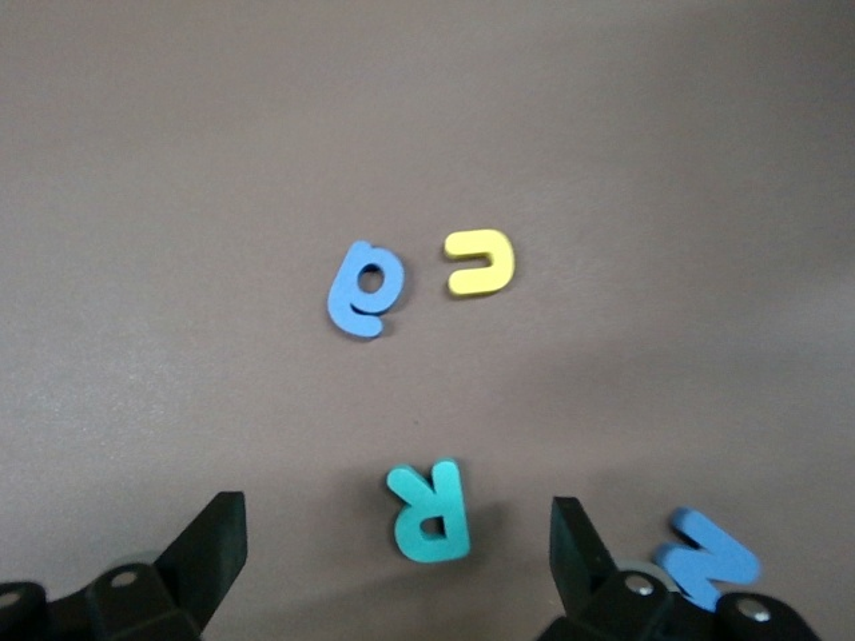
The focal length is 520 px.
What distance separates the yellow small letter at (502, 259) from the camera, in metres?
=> 0.190 metres
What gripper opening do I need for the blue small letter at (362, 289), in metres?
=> 0.024 metres
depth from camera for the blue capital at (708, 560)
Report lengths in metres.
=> 0.182 metres
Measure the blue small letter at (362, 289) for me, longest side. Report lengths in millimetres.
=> 34 millimetres
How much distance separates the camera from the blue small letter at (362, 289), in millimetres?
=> 195 millimetres
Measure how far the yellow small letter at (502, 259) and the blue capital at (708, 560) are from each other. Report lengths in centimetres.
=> 12.9 centimetres
